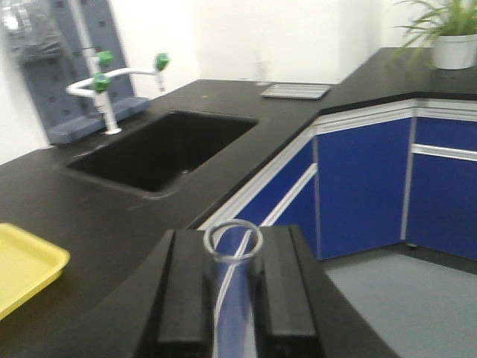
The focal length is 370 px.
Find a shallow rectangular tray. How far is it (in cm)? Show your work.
Pixel: (279, 91)
Edge pixels: (264, 91), (327, 91)
Size in the image = 327 − 264 = 63 px
Physical size ≈ 24.4 cm
Depth = focal length × physical size ÷ size in the image = 370 × 24.4 ÷ 63 = 143.3 cm
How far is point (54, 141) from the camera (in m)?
1.197
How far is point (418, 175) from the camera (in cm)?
143.3
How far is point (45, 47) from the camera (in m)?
1.096
